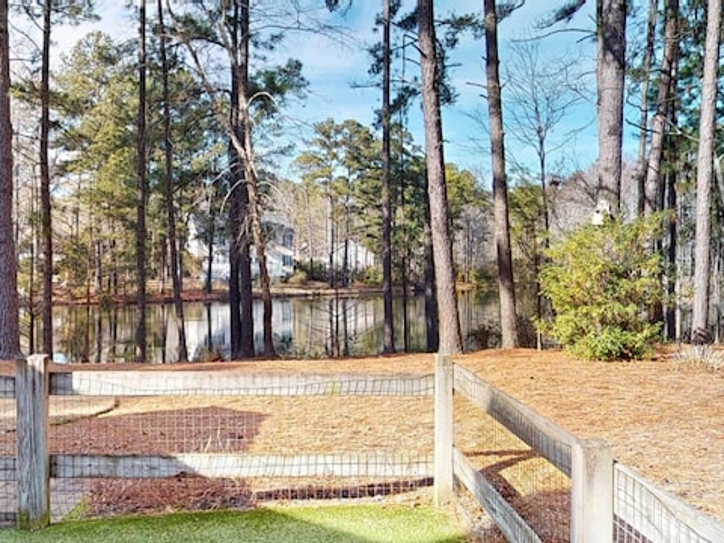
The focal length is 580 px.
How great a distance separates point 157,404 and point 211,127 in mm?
14074

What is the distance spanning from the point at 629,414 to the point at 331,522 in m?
3.45

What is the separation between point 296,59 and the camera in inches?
563

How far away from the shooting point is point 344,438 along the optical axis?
16.2 feet

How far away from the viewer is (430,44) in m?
9.58

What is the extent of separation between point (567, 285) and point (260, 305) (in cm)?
2731

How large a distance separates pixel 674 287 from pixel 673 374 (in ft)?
30.0

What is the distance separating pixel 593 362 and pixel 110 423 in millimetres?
6193

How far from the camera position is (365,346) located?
21.4m

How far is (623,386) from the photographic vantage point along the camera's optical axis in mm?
6588

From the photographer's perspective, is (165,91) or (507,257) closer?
(507,257)

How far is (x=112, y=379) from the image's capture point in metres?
3.08

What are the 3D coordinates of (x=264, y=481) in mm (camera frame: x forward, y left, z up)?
(3800, 642, -1381)

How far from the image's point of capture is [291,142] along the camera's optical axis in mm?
13752

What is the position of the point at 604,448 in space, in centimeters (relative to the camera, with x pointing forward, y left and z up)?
(181, -72, -53)

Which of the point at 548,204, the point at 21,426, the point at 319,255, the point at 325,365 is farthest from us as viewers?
the point at 319,255

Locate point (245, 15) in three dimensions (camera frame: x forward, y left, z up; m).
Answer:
(13.10, 2.66, 5.80)

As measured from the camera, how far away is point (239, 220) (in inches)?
529

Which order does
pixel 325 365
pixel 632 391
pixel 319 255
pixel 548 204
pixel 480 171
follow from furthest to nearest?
pixel 319 255
pixel 480 171
pixel 548 204
pixel 325 365
pixel 632 391

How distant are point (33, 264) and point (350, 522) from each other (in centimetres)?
2569

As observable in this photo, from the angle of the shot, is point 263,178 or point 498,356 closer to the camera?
point 498,356

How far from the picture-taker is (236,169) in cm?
1369

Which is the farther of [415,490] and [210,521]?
[415,490]
